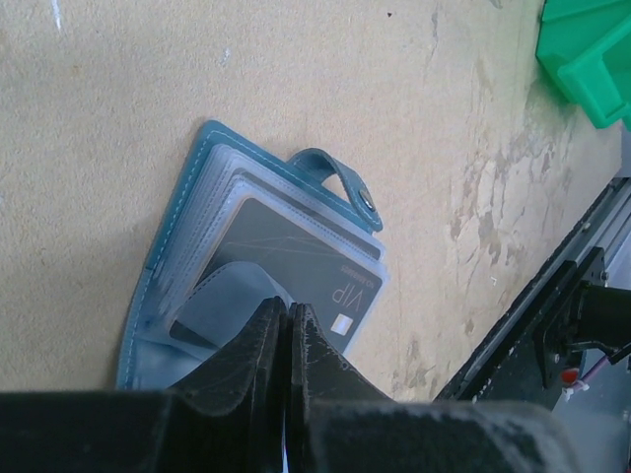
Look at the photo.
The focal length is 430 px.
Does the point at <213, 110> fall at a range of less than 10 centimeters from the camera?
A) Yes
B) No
B
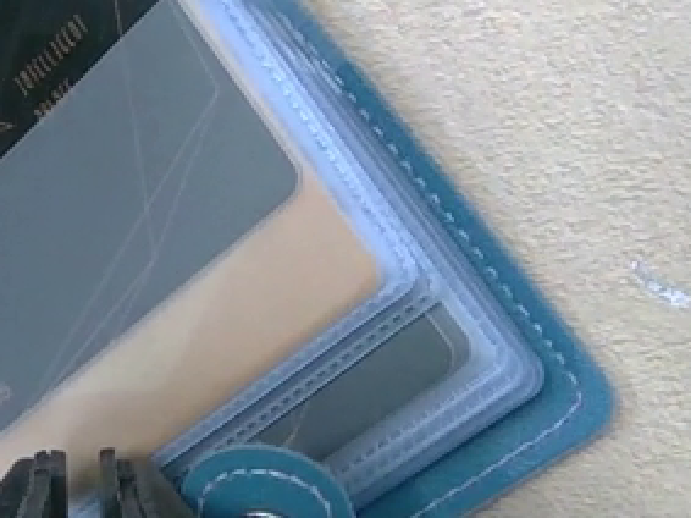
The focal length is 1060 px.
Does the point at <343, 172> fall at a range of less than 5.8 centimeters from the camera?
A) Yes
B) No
B
